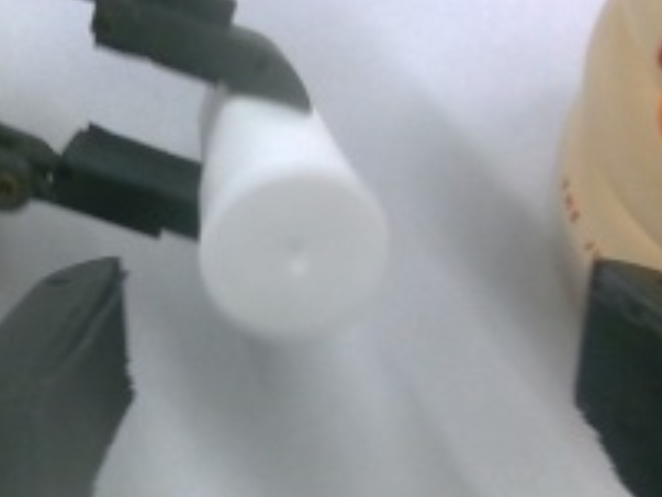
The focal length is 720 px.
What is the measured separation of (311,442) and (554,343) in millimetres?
64

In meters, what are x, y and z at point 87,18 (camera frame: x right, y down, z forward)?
(-0.087, -0.082, 0.250)

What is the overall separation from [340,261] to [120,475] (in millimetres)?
105

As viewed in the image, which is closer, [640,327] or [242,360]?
[640,327]

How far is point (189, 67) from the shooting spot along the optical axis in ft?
0.40

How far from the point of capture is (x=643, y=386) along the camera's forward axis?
0.285 ft

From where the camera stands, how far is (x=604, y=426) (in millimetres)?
96

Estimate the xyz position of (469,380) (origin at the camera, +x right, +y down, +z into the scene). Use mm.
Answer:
(33, 32, 176)

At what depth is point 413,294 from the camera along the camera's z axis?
18.8 centimetres

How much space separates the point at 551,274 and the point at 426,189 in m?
0.04

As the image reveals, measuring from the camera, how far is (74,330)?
7.8 cm

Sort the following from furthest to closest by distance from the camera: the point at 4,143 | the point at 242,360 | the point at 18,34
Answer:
the point at 18,34, the point at 242,360, the point at 4,143

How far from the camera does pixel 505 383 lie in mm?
175

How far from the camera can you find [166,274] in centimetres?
19.8

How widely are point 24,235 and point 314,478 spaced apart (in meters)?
0.11

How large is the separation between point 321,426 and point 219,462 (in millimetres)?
26

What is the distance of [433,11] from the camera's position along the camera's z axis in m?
0.23

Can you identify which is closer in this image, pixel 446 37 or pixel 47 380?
pixel 47 380

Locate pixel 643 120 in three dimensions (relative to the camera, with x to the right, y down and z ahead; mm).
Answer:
(56, -23, 133)

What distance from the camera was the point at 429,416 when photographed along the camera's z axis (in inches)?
6.81

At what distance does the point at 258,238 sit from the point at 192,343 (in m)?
0.10

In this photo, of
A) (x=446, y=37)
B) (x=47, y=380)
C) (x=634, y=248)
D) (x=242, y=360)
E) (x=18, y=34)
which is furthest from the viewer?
(x=18, y=34)

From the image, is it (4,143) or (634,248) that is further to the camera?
(634,248)
